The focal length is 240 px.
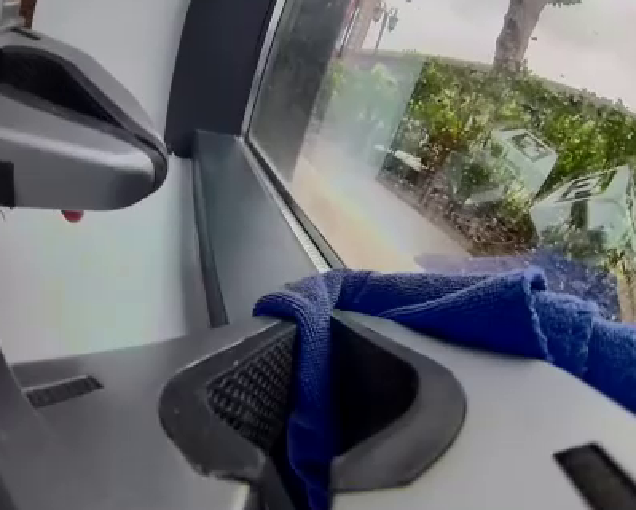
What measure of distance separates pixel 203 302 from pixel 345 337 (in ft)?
0.455

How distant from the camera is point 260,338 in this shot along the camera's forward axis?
3.27 inches

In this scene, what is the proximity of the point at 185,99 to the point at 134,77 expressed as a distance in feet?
0.327

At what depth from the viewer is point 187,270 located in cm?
21.1

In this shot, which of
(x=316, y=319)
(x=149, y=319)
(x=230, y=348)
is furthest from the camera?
(x=149, y=319)

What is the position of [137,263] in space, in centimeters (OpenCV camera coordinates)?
(-16.3, 1.6, 19.4)

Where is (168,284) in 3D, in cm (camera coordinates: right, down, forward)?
(-12.8, 3.0, 19.3)

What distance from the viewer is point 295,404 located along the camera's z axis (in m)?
0.110

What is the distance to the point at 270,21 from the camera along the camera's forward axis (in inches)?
9.64

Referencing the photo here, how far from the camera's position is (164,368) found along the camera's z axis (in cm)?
5.8

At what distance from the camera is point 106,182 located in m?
0.062

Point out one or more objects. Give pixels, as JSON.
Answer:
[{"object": "blue cloth", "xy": [480, 311]}]

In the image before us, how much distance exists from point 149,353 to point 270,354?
3.8 cm

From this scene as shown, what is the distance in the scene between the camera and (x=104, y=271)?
0.173 meters

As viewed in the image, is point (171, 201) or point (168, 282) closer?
point (168, 282)

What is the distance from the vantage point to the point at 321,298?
110 mm

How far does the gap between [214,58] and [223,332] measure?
372 millimetres

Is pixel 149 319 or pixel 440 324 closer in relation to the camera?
pixel 440 324
